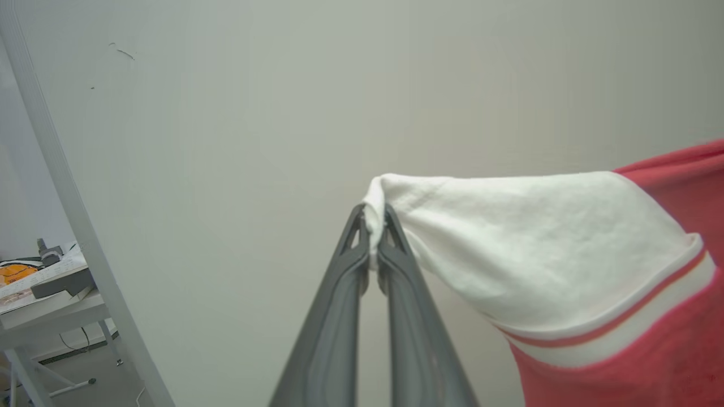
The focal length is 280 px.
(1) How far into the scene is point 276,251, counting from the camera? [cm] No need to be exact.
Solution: 26 cm
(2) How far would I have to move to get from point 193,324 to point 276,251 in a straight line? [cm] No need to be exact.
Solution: 9 cm
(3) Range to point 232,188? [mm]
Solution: 213 mm
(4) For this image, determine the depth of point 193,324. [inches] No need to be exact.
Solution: 9 in
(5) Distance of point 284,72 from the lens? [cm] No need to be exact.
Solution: 21 cm
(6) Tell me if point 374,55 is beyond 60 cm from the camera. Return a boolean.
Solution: false
